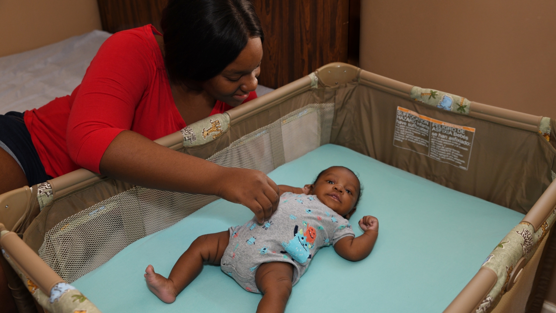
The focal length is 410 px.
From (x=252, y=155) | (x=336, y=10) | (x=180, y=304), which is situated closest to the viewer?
(x=180, y=304)

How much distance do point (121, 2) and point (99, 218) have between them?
193cm

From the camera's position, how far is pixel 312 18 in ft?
5.69

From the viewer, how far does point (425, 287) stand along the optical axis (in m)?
1.05

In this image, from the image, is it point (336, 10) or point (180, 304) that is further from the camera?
point (336, 10)

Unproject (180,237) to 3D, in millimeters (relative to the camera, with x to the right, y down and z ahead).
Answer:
(-282, 234, 1190)

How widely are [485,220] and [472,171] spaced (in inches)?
6.8

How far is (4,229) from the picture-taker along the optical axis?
790mm

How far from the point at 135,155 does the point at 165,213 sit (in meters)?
0.37

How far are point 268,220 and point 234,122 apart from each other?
0.34m

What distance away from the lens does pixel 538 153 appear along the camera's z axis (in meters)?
1.17

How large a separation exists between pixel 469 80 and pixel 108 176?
4.11ft

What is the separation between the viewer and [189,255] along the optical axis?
1050 millimetres

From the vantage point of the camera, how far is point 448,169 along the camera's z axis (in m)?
1.40

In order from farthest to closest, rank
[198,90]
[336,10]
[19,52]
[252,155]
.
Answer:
[19,52], [336,10], [252,155], [198,90]

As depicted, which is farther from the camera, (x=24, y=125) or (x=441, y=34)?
(x=441, y=34)

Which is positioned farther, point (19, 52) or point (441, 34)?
point (19, 52)

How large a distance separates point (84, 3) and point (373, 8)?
1.99 meters

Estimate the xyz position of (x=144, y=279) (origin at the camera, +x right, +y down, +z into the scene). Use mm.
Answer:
(-341, 314, 1054)

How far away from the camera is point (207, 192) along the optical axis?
89cm

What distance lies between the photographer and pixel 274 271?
99 cm

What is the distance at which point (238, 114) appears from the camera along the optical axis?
1258mm

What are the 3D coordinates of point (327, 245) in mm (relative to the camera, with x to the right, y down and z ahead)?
(143, 255, 1180)
